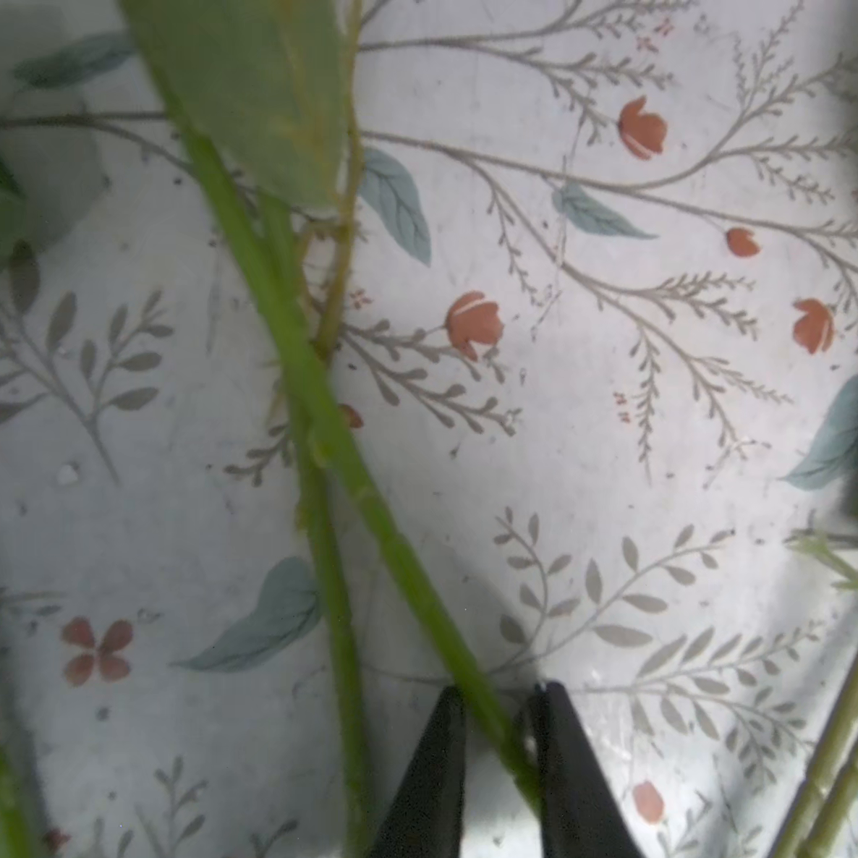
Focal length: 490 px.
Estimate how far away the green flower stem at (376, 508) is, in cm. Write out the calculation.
Real size ≈ 12.2 cm
Edges: (190, 124), (487, 738)
Size in pixels = √((487 - 190)² + (738 - 124)²) = 682 px
Depth = focal length · real size / size in pixels = 490 · 12.2 / 682 = 8.8 cm
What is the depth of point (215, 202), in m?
0.09
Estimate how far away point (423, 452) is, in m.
0.10
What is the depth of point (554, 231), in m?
0.10
